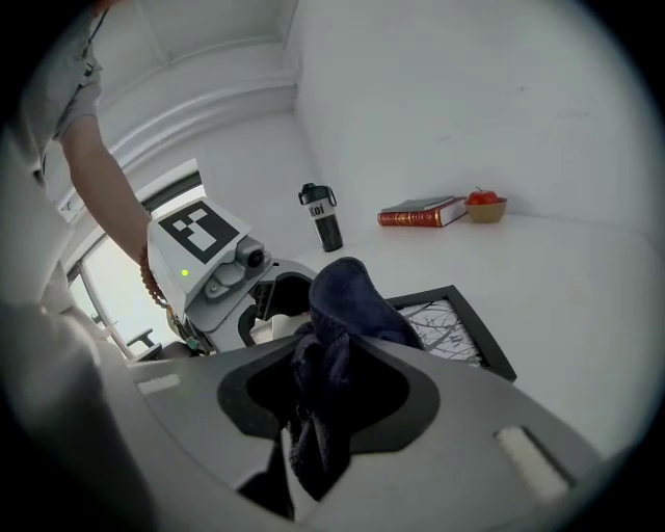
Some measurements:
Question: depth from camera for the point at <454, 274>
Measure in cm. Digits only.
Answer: 18.9

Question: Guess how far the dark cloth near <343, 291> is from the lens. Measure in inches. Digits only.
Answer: 4.4

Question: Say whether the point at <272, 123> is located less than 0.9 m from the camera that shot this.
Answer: No.

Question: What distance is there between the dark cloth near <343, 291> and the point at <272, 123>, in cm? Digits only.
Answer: 188.5

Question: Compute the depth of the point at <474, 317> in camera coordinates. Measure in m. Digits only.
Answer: 0.114

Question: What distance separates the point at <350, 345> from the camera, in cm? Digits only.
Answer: 9.4

